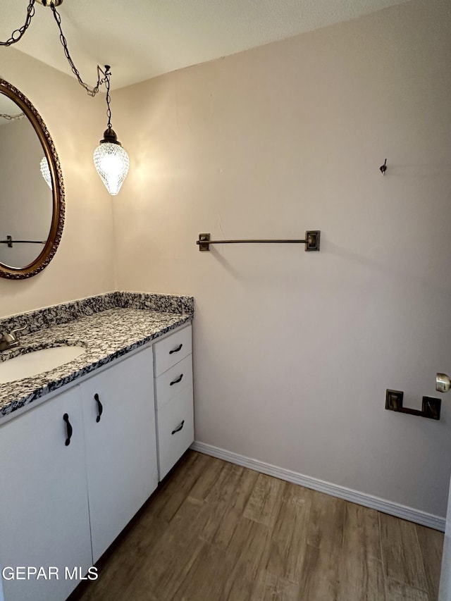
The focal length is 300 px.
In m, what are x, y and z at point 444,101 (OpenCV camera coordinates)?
(0.83, -0.75, 1.14)

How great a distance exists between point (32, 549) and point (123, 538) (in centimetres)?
56

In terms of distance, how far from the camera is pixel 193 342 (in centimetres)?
177

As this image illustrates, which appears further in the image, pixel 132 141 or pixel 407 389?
pixel 132 141

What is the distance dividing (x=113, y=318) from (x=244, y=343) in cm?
73

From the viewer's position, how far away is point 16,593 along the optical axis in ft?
2.79

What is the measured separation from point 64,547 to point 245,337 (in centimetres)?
109

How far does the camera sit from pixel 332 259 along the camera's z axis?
1.39 meters

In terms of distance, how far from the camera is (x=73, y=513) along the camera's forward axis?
3.40 feet

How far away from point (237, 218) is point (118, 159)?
64cm

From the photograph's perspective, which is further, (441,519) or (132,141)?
(132,141)

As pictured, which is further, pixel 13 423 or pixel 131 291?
pixel 131 291

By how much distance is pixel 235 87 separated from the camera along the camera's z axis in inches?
57.2

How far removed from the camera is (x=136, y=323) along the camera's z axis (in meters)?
1.54

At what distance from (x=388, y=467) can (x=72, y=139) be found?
2285 millimetres

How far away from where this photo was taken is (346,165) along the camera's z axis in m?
1.31

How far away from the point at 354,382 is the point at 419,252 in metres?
0.65

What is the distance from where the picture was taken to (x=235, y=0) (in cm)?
111

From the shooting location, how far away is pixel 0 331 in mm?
1297

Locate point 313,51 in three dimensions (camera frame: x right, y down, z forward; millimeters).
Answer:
(384, -1084, 1305)

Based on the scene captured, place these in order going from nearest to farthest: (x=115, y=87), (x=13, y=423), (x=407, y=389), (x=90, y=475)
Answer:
(x=13, y=423) < (x=90, y=475) < (x=407, y=389) < (x=115, y=87)

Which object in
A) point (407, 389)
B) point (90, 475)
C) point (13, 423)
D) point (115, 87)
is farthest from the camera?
point (115, 87)

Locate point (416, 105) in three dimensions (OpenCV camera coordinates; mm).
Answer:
(748, -763, 1174)
